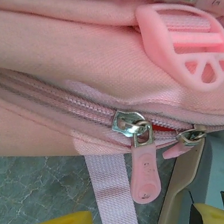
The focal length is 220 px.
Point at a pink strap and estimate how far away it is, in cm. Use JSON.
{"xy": [113, 213], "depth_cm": 17.4}
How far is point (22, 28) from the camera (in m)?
0.065
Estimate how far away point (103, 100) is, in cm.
7.9
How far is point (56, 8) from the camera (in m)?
0.067
